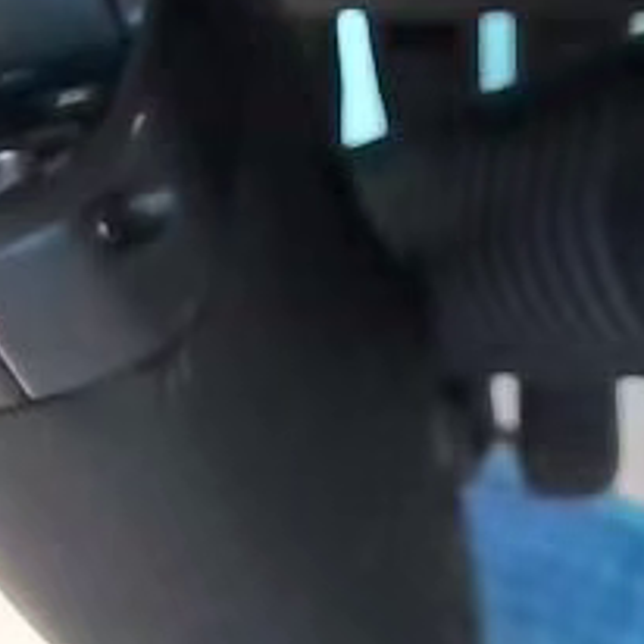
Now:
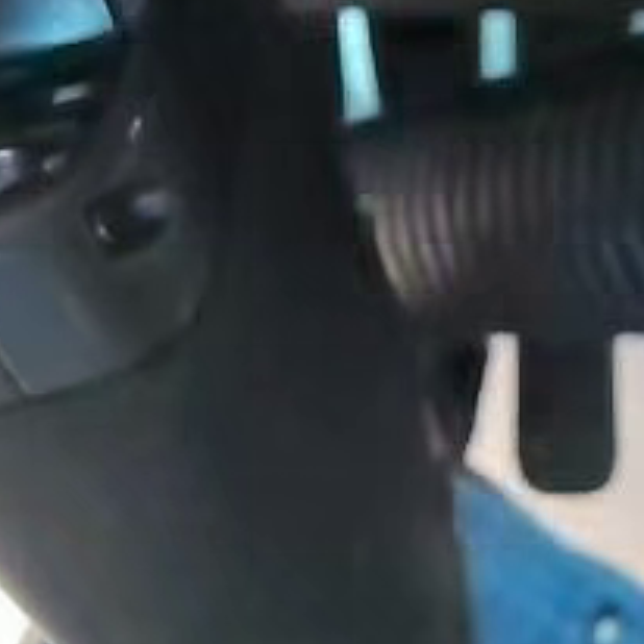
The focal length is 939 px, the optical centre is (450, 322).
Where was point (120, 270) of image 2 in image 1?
on the gripper
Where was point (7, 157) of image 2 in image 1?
on the gripper
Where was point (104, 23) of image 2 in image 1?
moved
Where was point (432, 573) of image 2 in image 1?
on the gripper
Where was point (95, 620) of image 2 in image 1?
on the gripper
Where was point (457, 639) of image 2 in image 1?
on the gripper
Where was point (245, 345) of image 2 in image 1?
on the gripper
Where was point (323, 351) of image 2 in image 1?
on the gripper
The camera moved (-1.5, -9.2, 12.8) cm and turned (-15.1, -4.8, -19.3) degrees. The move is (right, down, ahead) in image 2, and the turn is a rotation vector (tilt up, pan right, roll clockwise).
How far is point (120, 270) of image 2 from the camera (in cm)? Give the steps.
Match in image 1: it moves with the camera, so can't triangulate
Estimated depth ~ 5.7 cm
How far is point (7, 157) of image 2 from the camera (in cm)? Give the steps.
Match in image 1: it moves with the camera, so can't triangulate
Estimated depth ~ 5.5 cm
